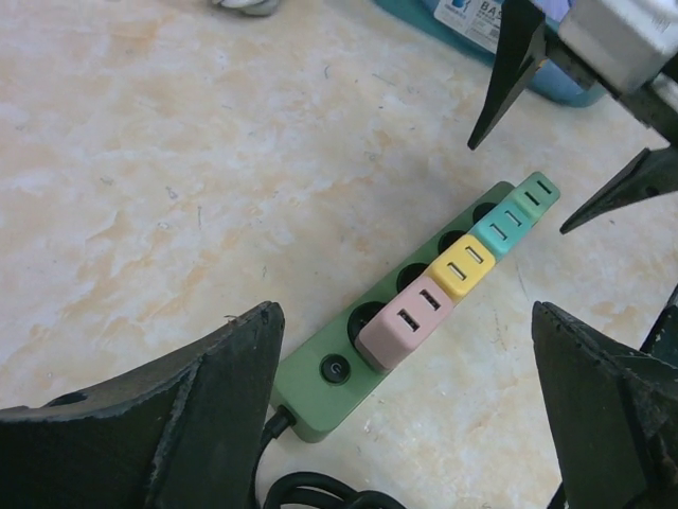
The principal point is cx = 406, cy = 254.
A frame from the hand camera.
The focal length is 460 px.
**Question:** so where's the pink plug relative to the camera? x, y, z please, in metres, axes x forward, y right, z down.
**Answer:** [0.230, 0.003, 0.031]

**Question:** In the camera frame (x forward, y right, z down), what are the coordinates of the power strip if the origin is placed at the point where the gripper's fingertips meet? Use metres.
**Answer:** [0.097, -0.044, 0.049]

